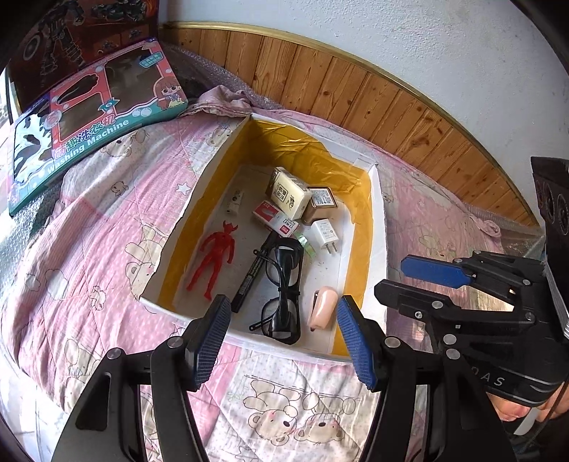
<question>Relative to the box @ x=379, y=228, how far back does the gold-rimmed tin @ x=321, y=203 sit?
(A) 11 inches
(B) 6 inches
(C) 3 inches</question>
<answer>(C)</answer>
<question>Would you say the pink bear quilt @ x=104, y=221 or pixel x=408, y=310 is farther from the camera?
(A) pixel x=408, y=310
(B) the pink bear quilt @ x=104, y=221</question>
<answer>(B)</answer>
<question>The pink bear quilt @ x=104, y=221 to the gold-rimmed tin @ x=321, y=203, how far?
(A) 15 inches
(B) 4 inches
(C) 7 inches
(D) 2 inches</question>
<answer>(A)</answer>
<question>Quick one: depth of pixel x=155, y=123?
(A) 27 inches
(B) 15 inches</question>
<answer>(B)</answer>
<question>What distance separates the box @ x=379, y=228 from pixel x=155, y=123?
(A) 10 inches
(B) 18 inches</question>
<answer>(B)</answer>
